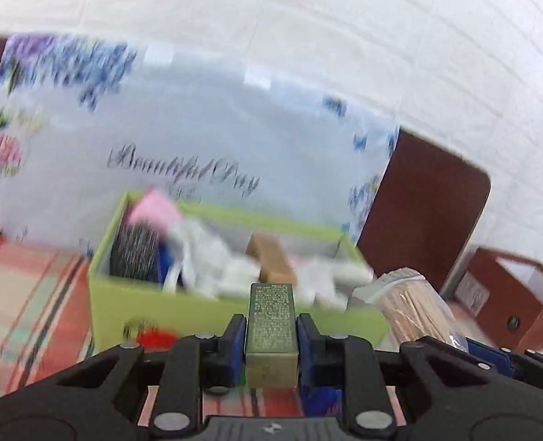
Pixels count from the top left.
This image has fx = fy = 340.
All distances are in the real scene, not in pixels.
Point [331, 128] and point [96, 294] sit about 29.2 cm from each other.
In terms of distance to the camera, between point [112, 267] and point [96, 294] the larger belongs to point [112, 267].
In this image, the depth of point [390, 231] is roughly 45.4 cm.
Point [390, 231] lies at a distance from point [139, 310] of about 34.3 cm.
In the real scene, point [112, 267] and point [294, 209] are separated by 21.9 cm, point to point.
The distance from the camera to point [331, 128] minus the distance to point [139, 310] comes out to 12.7 cm.
